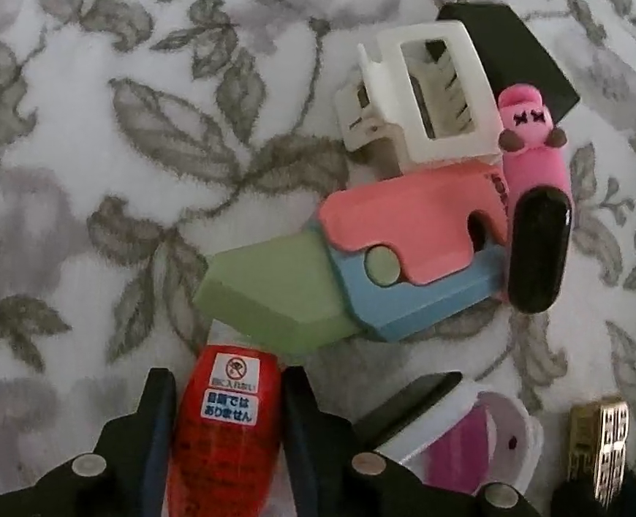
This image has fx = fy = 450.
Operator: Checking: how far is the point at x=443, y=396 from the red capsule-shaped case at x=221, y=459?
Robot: 2.2in.
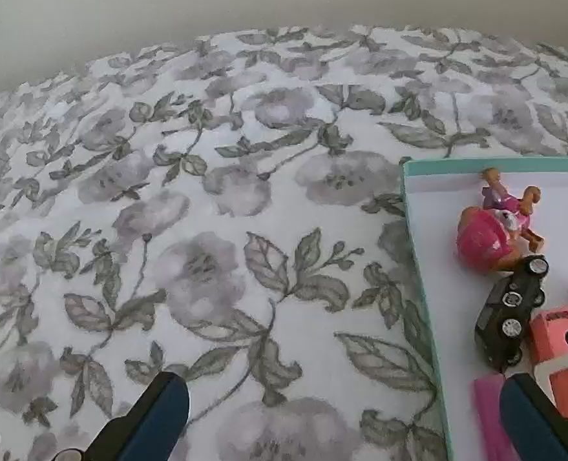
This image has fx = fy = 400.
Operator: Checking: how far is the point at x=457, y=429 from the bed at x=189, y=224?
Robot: 9.0in.
